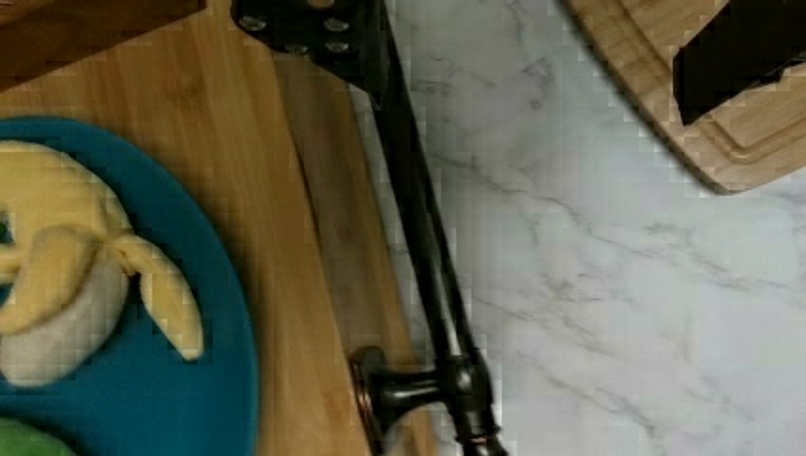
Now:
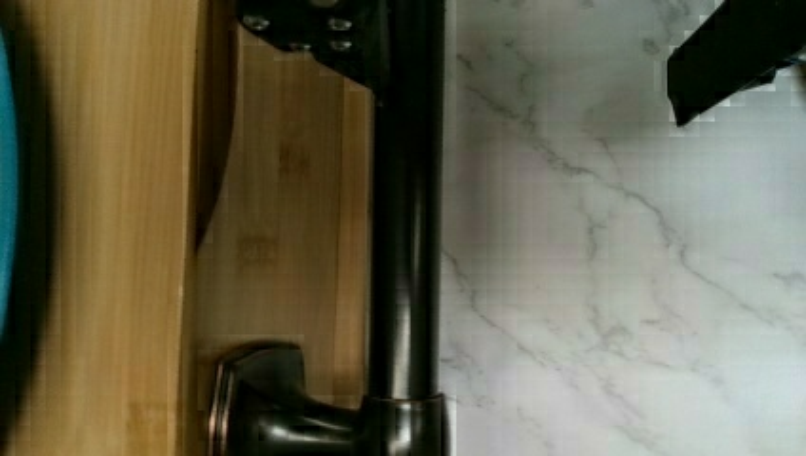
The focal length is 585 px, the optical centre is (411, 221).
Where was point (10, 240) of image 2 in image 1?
[247, 321]
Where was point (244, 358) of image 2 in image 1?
[363, 356]
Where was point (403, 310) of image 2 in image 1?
[445, 305]
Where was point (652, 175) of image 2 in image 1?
[559, 184]
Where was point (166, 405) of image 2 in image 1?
[344, 387]
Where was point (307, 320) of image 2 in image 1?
[374, 331]
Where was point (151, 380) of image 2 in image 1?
[331, 377]
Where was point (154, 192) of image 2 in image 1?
[303, 276]
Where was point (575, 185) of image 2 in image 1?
[513, 201]
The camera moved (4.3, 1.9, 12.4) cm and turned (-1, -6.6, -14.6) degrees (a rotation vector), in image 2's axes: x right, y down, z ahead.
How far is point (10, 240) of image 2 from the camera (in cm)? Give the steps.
In image 1: (247, 321)
Lens distortion: small
Without the rotation = (247, 321) rotated by (1, 6.6, 14.6) degrees = (299, 273)
Parallax in x = 299 - 10 = 289 px
Pixels from centre = 299 - 411 = -112 px
Depth = (focal length * move right - pixels from centre * move ahead) / parallax = (585 * 4.3 - (-112) * 12.4) / 289 = (2515.5 - (-1388.8)) / 289 = 3904.3 / 289 = 13.5 cm
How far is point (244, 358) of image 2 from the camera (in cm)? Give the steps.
In image 1: (363, 356)
Lens distortion: small
Without the rotation = (363, 356) rotated by (1, 6.6, 14.6) degrees = (399, 337)
Parallax in x = 399 - 244 = 155 px
Pixels from centre = 399 - 411 = -12 px
Depth = (focal length * move right - pixels from centre * move ahead) / parallax = (585 * 4.3 - (-12) * 12.4) / 155 = (2515.5 - (-148.8)) / 155 = 2664.3 / 155 = 17.2 cm
